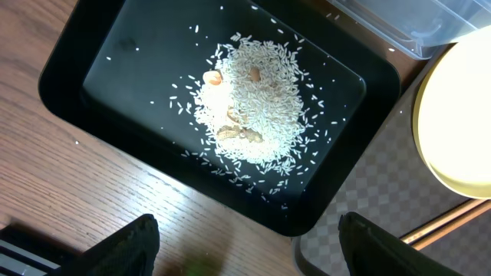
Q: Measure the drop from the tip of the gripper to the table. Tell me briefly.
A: The tips are 0.169 m up.
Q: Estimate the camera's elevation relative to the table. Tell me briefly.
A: The camera is at 0.256 m.
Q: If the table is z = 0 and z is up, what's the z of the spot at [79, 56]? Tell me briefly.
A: Its height is 0.016 m.
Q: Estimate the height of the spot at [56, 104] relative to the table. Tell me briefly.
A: It's 0.030 m up.
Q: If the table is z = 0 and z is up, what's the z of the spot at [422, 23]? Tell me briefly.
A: It's 0.016 m up.
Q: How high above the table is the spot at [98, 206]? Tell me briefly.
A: It's 0.000 m up.
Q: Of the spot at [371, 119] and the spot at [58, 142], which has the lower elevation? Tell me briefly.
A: It's the spot at [58, 142].
